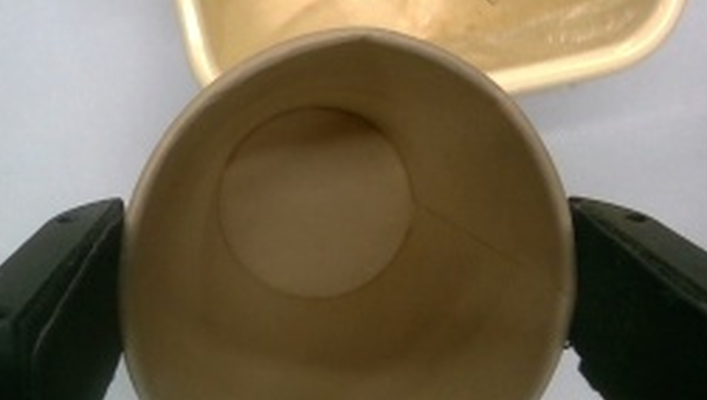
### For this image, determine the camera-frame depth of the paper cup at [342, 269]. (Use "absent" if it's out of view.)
6.7 inches.

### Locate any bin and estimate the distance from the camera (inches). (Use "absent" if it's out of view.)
[660, 15], 8.1 inches

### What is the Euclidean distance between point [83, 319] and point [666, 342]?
2.9 inches.

